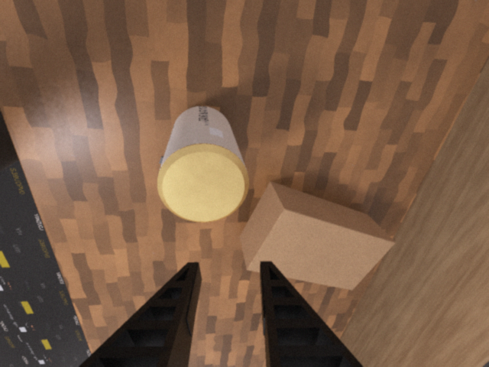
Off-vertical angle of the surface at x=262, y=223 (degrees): 0°
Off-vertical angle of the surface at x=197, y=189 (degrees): 90°
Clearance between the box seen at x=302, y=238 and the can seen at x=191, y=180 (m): 0.074 metres
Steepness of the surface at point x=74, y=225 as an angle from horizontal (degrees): 0°
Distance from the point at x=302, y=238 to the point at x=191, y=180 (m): 0.181 metres
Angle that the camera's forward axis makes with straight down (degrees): 31°
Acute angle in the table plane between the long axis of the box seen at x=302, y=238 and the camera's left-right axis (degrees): 25°
